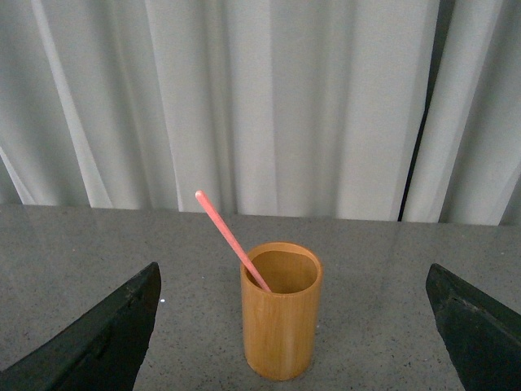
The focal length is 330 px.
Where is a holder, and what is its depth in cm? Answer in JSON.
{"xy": [281, 322], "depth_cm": 30.7}
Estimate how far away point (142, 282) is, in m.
0.087
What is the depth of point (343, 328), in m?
0.412
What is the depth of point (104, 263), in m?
0.532
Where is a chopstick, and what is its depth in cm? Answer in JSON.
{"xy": [232, 240], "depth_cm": 30.8}
